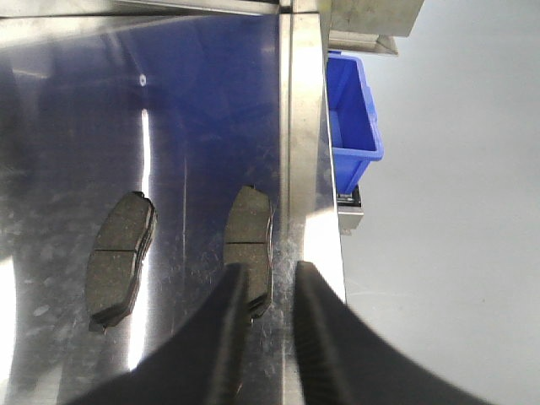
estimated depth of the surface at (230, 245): 31.1 cm
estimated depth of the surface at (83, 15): 52.5 cm
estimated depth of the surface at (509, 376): 102.4 cm
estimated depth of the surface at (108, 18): 51.7 cm
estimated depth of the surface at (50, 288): 30.8 cm
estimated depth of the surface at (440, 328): 109.3 cm
